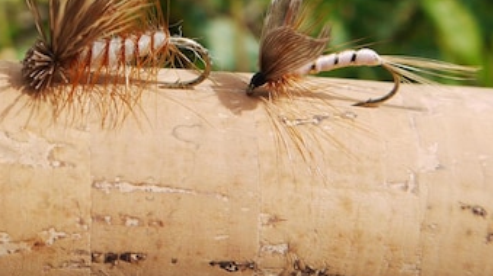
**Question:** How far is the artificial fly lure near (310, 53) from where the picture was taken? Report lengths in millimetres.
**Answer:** 107 millimetres

